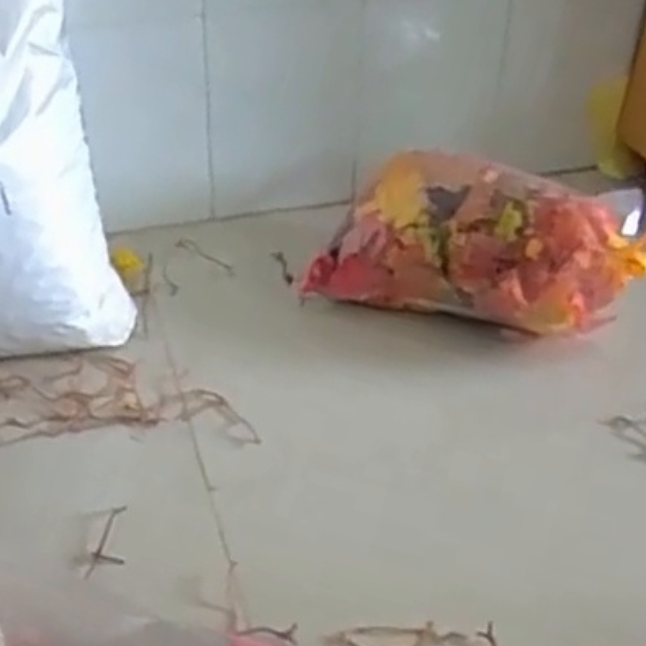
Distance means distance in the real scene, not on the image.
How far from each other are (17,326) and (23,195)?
7.83 inches

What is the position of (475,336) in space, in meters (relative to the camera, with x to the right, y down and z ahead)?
(0.227, 0.020, 1.586)

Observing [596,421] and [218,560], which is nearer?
[218,560]

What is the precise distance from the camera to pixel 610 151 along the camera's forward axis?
6.475ft

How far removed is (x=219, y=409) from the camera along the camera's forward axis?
56.42 inches

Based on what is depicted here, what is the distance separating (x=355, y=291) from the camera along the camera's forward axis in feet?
5.288

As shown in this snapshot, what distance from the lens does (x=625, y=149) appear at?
6.363 feet

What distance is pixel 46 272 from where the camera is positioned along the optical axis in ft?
4.593

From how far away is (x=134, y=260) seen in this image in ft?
5.453

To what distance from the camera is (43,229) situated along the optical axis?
137.3 centimetres

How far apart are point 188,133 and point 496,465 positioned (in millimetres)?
962

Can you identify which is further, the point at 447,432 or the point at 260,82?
the point at 260,82

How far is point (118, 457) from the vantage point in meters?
1.360

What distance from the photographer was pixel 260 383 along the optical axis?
4.895 ft

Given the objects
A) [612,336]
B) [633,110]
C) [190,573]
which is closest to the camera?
[190,573]

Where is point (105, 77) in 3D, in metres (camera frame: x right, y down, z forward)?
(-0.421, -0.475, 2.012)

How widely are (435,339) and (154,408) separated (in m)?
0.439

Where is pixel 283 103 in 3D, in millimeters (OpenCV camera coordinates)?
(-75, -411, 1969)

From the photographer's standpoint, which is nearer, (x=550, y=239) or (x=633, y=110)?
(x=550, y=239)

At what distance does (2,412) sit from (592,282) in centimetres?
83.2

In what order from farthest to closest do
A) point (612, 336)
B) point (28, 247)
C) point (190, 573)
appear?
1. point (612, 336)
2. point (28, 247)
3. point (190, 573)

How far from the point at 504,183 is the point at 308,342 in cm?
36.8

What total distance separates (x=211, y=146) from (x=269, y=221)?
11.46 inches
